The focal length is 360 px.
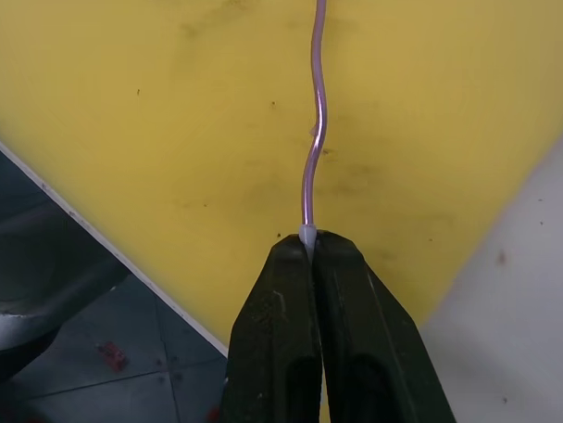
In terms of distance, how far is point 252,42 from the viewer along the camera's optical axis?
0.408 ft

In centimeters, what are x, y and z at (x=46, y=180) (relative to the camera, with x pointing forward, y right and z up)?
(12.2, -8.0, 1.1)

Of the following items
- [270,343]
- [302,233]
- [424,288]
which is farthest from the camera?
[424,288]

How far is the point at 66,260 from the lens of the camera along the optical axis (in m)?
0.27

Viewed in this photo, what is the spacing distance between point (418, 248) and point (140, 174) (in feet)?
0.32

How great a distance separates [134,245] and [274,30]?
0.09 metres

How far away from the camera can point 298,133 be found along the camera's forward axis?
0.12m

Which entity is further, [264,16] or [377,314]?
[264,16]

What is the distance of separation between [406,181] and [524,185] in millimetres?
46

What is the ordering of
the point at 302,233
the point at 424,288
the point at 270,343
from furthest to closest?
the point at 424,288
the point at 302,233
the point at 270,343

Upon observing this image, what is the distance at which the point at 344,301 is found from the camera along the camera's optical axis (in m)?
0.07

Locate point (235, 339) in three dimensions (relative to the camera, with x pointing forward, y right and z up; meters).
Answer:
(0.064, -0.008, -0.022)

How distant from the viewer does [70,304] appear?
0.27m

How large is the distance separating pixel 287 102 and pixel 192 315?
0.256 ft

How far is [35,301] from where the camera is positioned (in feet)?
0.80

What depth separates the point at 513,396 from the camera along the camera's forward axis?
134mm

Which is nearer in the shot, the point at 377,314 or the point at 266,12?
the point at 377,314

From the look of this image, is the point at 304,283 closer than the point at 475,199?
Yes

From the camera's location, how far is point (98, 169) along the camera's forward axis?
122mm

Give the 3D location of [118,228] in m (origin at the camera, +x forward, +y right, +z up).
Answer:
(0.121, -0.055, -0.006)

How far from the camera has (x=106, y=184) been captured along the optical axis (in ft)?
0.40

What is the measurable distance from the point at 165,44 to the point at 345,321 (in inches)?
4.35

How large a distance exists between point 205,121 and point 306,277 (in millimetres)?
72
